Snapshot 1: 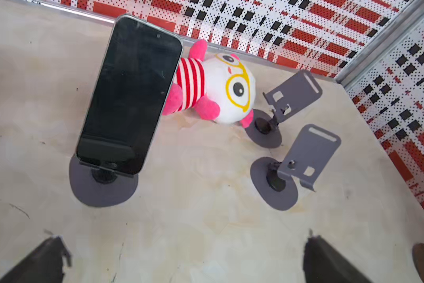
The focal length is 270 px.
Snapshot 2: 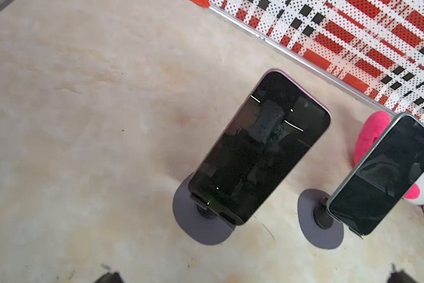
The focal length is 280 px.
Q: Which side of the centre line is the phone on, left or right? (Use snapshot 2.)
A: right
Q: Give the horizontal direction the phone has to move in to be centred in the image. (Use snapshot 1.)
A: right
